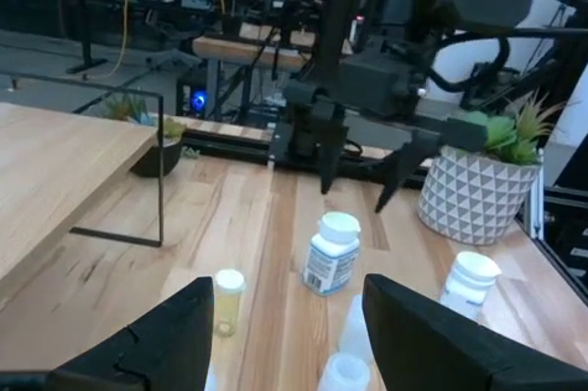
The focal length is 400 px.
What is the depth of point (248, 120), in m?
3.126
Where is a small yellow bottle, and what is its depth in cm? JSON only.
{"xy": [229, 280], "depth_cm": 35.1}
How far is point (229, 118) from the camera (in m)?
3.124
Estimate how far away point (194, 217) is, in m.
0.552
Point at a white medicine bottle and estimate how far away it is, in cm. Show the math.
Pixel: (334, 246)
Opposite edges: (322, 295), (342, 213)
Size in the image = √((342 − 322)² + (295 − 213)²) = 84 px
Physical size ≈ 9.3 cm
Distance from the camera = focal length × physical size / size in the image = 400 × 9.3 / 84 = 44.3 cm
